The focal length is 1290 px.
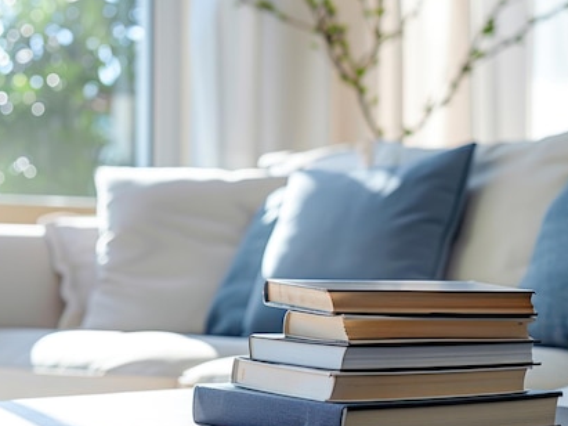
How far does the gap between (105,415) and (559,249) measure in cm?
124

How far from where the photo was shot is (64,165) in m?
4.03

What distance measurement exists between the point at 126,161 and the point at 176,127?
0.20 meters

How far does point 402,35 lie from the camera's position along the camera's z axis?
411 cm

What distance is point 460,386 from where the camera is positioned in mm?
1200

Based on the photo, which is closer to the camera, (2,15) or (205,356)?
(205,356)

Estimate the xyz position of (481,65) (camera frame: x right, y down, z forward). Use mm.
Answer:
(605, -450, 3956)

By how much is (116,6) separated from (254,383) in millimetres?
3098

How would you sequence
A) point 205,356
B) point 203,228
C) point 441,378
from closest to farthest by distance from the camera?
point 441,378 < point 205,356 < point 203,228

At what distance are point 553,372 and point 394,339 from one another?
0.95 m

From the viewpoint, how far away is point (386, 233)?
253 cm

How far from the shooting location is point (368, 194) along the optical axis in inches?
103

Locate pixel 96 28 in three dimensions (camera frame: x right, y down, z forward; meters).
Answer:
(-0.60, -0.59, 4.12)

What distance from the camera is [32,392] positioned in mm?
2378

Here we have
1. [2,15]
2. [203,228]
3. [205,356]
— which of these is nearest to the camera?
[205,356]

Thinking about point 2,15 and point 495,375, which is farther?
point 2,15

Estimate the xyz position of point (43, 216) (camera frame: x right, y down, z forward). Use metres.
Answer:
(-0.67, 0.01, 3.64)

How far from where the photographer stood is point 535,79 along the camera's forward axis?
384 centimetres

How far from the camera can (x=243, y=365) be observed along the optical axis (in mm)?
1258

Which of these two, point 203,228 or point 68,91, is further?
point 68,91

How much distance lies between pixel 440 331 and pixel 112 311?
175 centimetres

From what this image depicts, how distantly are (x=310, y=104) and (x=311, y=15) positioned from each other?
0.29m

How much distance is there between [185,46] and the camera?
168 inches
